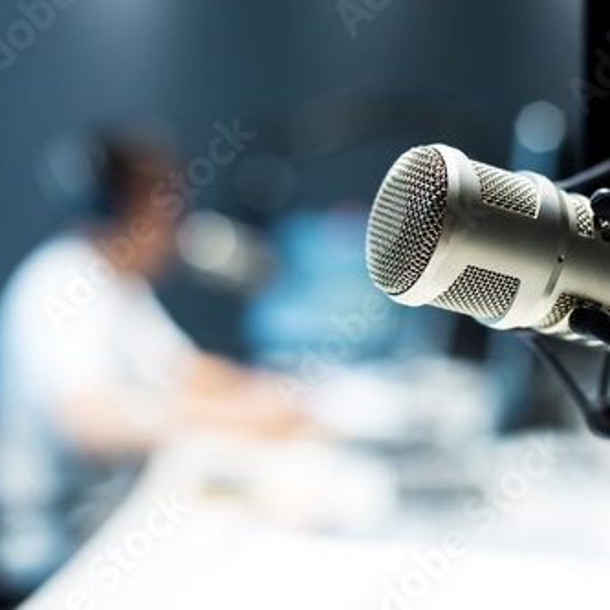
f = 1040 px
need distance the cylindrical microphone housing @ (572, 266) to the silver microphone grille @ (424, 228)
Answer in a sentence.
The direct distance between the cylindrical microphone housing @ (572, 266) and the silver microphone grille @ (424, 228) works out to 5 centimetres.
Where along the depth axis is the cylindrical microphone housing @ (572, 266), counting from the camera? Answer in a sentence.
The distance from the camera to the cylindrical microphone housing @ (572, 266) is 36 centimetres.
What distance separates the silver microphone grille @ (424, 228) from the camera? Answer in a sentence.
The depth at the silver microphone grille @ (424, 228) is 35 centimetres.
From the viewpoint of this shot, is the spot at (561, 273) under 23 centimetres away? Return a boolean.
False
How far off is the spot at (561, 273) from the spot at (482, 283)? Answer in a sentence.
A string stretched from the spot at (482, 283) to the spot at (561, 273) would measure 3 centimetres.
What distance is the spot at (473, 297) from the camera at? Answer in a sentence.
The estimated depth of the spot at (473, 297) from the camera is 36 centimetres.
In this photo, does the spot at (482, 283) lie less than 30 centimetres from the point the shot was taken from? Return a boolean.
False
